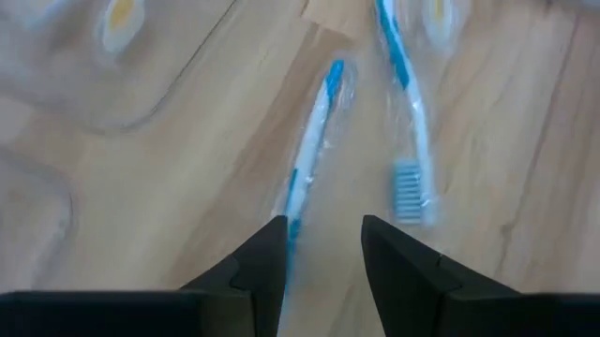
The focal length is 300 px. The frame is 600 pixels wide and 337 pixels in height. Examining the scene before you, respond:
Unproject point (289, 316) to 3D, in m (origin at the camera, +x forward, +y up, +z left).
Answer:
(0.125, -0.060, 0.005)

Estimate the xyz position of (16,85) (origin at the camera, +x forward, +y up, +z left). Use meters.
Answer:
(0.154, 0.044, 0.146)

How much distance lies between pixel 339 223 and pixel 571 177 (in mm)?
111

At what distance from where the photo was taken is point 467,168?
142mm

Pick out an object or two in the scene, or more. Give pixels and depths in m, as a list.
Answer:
- blue toothbrush [309, 140]: 0.146 m

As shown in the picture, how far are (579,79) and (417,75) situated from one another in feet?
0.273

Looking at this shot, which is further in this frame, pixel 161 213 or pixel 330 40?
pixel 330 40

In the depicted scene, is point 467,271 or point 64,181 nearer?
point 467,271

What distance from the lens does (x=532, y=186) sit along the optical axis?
0.457ft

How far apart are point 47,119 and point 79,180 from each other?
0.125 feet

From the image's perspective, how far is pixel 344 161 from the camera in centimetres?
14.3

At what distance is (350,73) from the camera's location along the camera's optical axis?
156mm

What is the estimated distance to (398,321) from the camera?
76mm

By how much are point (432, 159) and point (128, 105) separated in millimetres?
151

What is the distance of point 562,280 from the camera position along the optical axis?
0.128 meters

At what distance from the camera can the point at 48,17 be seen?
0.165 metres

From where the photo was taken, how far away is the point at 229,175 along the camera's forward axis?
14.2cm

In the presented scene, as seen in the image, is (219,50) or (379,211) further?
(219,50)
